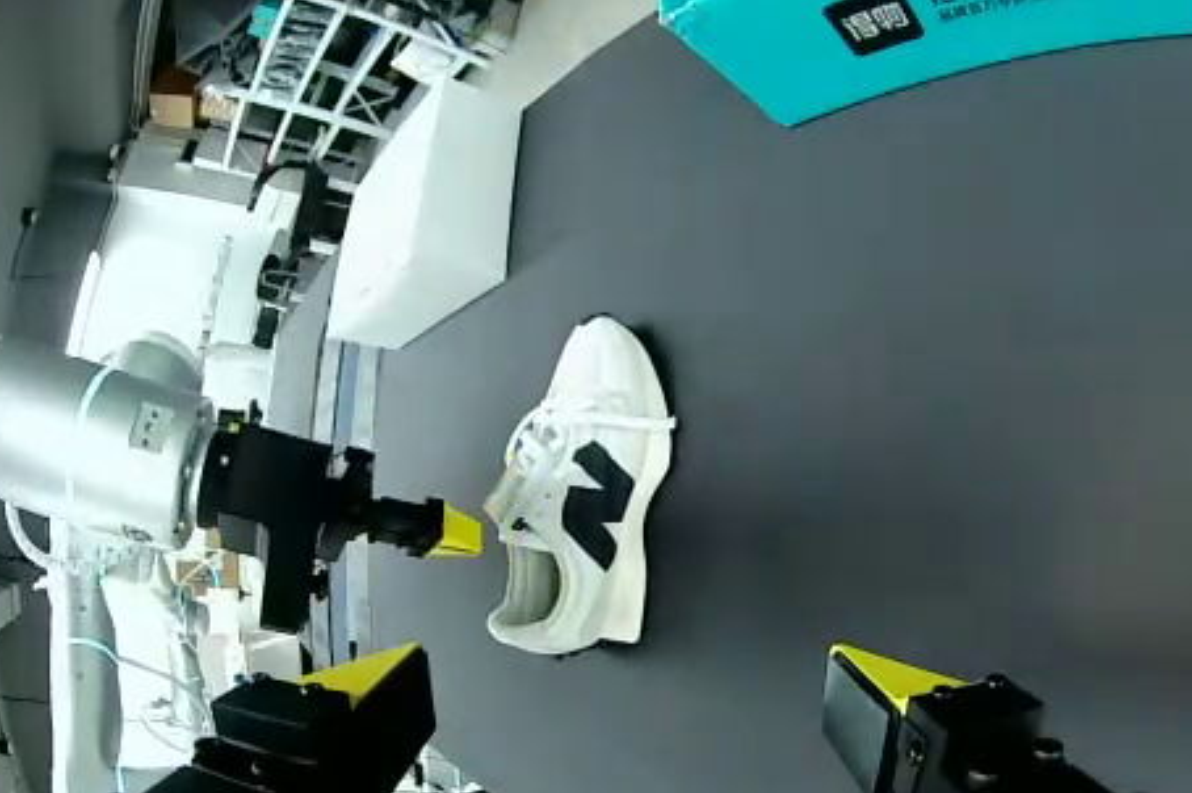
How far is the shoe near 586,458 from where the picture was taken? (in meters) 0.436 m.
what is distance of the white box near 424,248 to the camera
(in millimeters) 591 mm.
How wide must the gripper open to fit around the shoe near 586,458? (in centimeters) 12.2 cm.
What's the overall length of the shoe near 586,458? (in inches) 11.1 in.
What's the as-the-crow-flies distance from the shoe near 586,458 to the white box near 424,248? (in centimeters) 36.1 cm.
